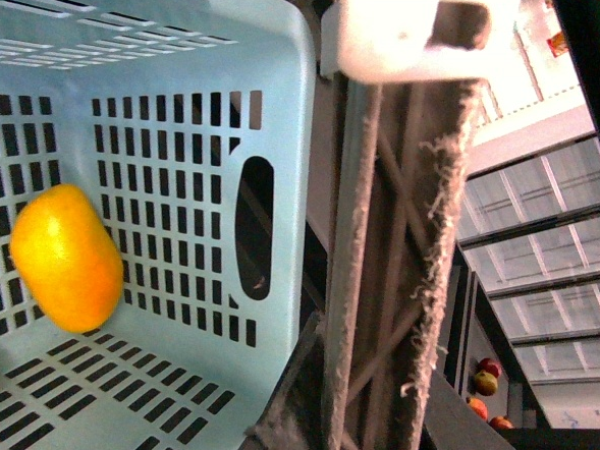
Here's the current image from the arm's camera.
The camera sees the point at [82, 380] at a depth of 302 mm.
The point at [18, 162] lies at a distance from the point at [210, 239] of about 148 mm.
Seen from the camera, the point at [24, 260] lies at a depth of 286 mm.
The depth at the point at [167, 275] is 325 mm.
